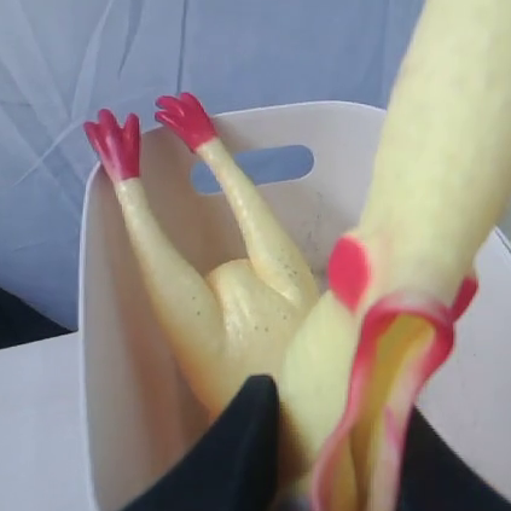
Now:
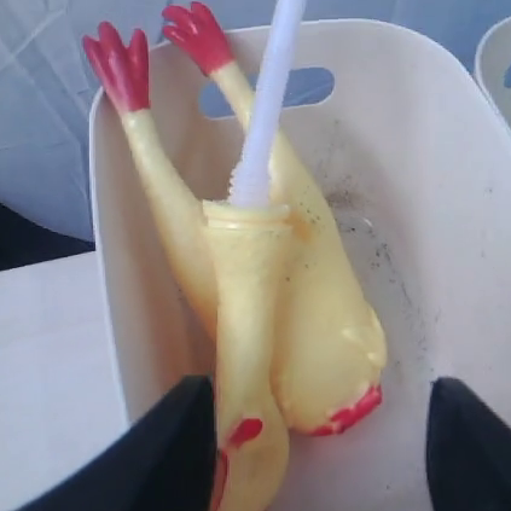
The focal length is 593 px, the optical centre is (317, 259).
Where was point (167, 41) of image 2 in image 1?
[159, 125]
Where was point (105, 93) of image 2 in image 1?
[102, 167]
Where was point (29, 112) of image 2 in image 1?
[52, 211]
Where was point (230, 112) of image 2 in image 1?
[218, 187]
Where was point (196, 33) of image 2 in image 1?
[183, 115]
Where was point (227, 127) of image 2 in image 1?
[218, 202]
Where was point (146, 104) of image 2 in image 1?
[137, 174]
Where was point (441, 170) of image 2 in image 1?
hidden
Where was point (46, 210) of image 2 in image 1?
[66, 306]
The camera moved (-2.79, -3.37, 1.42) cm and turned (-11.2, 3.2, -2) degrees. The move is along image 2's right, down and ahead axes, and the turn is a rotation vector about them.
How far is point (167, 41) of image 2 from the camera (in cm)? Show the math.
In image 1: (159, 125)
Lens distortion: small
Corrected for the turn = (159, 125) rotated by (11.2, -3.2, 2) degrees = (118, -15)
Shift in y = -15 - 41 = -56 px
Pixels from centre = -15 - 259 = -274 px
Depth = (focal length · move down - pixels from centre · move ahead) / shift = (593 · (-3.37) - (-274) · 1.42) / (-56) = (-1998.41 - (-389.08)) / (-56) = -1609.33 / (-56) = 28.7 cm
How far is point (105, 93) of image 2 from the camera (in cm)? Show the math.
In image 1: (102, 167)
Lens distortion: small
Corrected for the turn = (102, 167) rotated by (11.2, -3.2, 2) degrees = (57, 30)
Shift in y = 30 - 93 = -63 px
Pixels from centre = 30 - 259 = -229 px
Depth = (focal length · move down - pixels from centre · move ahead) / shift = (593 · (-3.37) - (-229) · 1.42) / (-63) = (-1998.41 - (-325.18)) / (-63) = -1673.23 / (-63) = 26.6 cm
